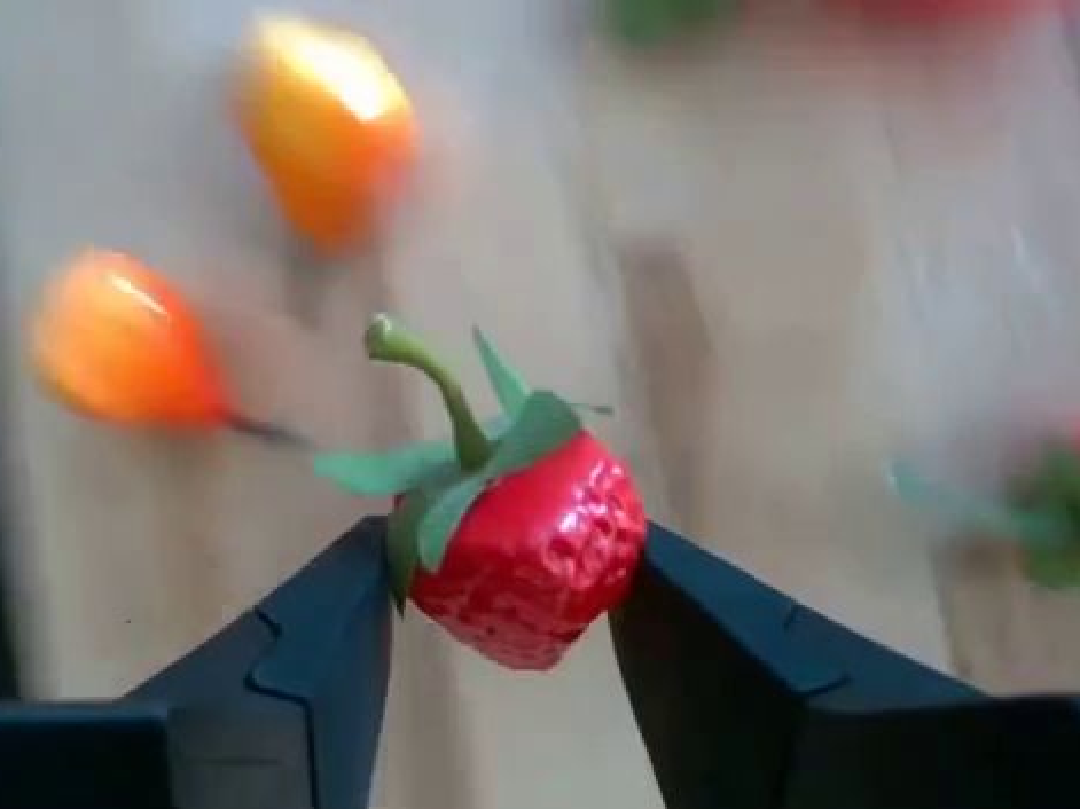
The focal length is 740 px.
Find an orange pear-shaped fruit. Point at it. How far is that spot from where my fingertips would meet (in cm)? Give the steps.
Where the fingertips would meet: pixel (511, 539), depth ≈ 10.9 cm
Orange pear-shaped fruit: pixel (127, 363), depth ≈ 13.1 cm
Ahead = object depth − fingertip depth = 13.1 − 10.9 = 2.2 cm
Right of the fingertips ≈ -6.6 cm
Down from the fingertips ≈ -2.7 cm
Distance = √(ahead² + right² + down²) = √(2.2² + (-6.6)² + (-2.7)²) = 7.5 cm
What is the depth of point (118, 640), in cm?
15.7
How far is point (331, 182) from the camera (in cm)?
13.1
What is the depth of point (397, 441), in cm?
14.6
